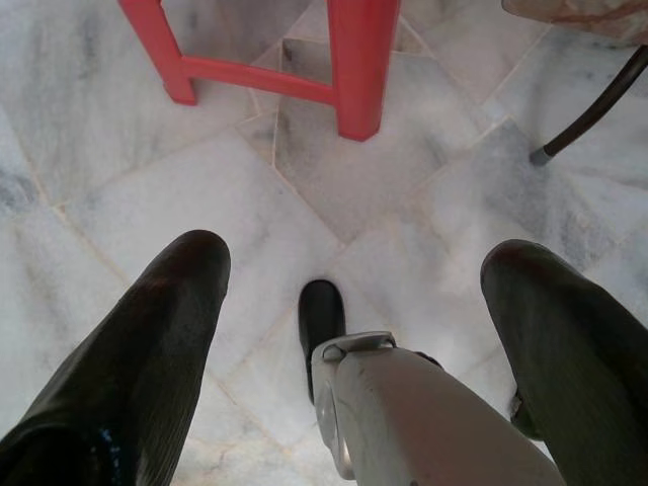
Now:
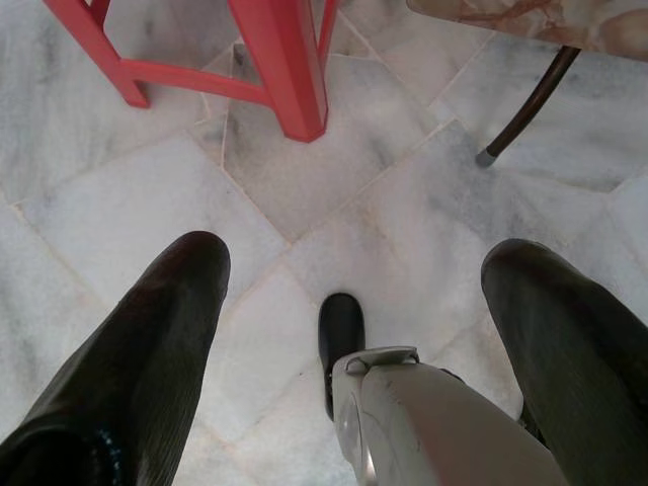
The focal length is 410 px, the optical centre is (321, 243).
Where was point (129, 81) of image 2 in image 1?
[184, 78]
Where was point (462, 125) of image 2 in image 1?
[516, 123]
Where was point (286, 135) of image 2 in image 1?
[340, 133]
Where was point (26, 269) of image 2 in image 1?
[71, 273]
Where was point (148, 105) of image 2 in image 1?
[195, 103]
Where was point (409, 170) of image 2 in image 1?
[463, 169]
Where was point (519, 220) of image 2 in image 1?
[573, 219]
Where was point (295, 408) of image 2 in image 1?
hidden
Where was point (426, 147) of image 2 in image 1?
[480, 146]
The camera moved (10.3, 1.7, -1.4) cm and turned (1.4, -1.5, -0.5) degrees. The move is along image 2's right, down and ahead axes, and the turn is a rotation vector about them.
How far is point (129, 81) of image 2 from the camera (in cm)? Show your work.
Same point in image 1: (184, 78)
Lens distortion: small
Corrected for the turn = (184, 78) rotated by (-1.4, 1.5, 0.5) degrees = (198, 90)
Disparity in x = 198 - 129 = 69 px
Pixels from centre = 198 - 321 = -123 px
Depth = (focal length × move right - pixels from centre × move ahead) / disparity = (410 × 10.3 - (-123) × (-1.4)) / 69 = (4223 - 172.2) / 69 = 4050.8 / 69 = 58.7 cm
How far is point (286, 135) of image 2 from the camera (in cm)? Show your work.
Same point in image 1: (340, 133)
Lens distortion: small
Corrected for the turn = (340, 133) rotated by (-1.4, 1.5, 0.5) degrees = (352, 144)
Disparity in x = 352 - 286 = 66 px
Pixels from centre = 352 - 321 = 31 px
Depth = (focal length × move right - pixels from centre × move ahead) / disparity = (410 × 10.3 - 31 × (-1.4)) / 66 = (4223 - (-43.4)) / 66 = 4266.4 / 66 = 64.6 cm
